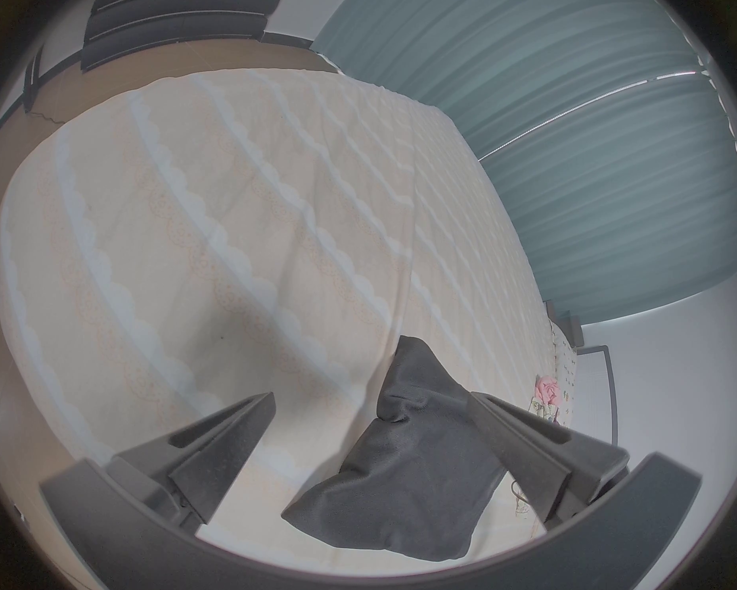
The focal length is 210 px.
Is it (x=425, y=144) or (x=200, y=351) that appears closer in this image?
(x=200, y=351)

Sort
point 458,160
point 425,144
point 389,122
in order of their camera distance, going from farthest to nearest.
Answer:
point 458,160, point 425,144, point 389,122

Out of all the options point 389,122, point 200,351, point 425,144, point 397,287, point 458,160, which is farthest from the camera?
point 458,160

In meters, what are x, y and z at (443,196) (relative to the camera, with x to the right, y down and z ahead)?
(0.153, -0.202, 0.384)

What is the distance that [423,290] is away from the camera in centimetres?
25.3

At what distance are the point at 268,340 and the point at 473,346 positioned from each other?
0.30m

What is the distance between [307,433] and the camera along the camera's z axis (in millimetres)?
127

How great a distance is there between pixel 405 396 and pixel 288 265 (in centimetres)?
14.8

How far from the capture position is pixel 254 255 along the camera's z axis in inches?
5.35

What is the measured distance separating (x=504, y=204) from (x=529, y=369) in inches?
47.32

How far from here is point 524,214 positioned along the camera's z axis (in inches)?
46.89

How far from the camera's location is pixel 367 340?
0.18 metres

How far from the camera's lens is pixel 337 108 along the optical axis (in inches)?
9.53

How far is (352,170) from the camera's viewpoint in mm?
230

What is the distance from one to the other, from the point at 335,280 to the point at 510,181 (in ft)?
5.09

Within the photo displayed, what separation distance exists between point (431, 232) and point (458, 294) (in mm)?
105

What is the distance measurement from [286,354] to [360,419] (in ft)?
0.27

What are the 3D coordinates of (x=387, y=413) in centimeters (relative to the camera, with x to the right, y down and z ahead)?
(1.7, 10.1, 16.1)

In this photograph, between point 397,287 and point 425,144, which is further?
point 425,144

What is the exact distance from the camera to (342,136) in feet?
0.77

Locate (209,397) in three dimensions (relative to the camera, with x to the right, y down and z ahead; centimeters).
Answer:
(-9.4, 6.1, 9.6)

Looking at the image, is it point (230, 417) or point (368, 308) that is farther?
point (368, 308)

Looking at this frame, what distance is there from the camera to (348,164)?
0.748 feet
